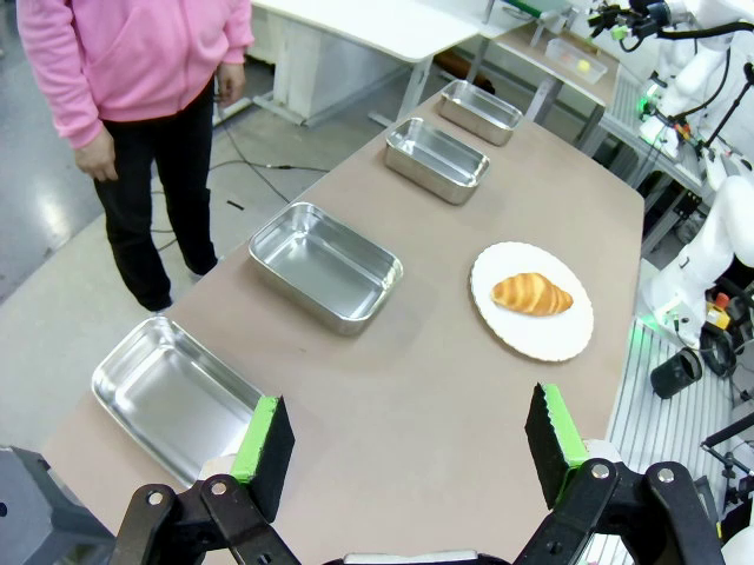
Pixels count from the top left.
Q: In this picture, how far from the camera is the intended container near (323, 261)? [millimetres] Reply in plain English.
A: From the lens, the intended container near (323, 261) is about 594 millimetres away.
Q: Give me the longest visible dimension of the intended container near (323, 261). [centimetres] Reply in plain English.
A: The longest visible dimension of the intended container near (323, 261) is 18.6 centimetres.
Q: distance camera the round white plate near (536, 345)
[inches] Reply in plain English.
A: The round white plate near (536, 345) is at a depth of 23.5 inches.
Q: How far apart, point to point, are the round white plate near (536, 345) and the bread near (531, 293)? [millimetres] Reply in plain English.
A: The vector from the round white plate near (536, 345) to the bread near (531, 293) has a length of 78 millimetres.
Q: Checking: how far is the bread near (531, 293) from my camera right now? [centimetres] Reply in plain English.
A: Along the camera's viewing axis, the bread near (531, 293) is 61.1 centimetres out.
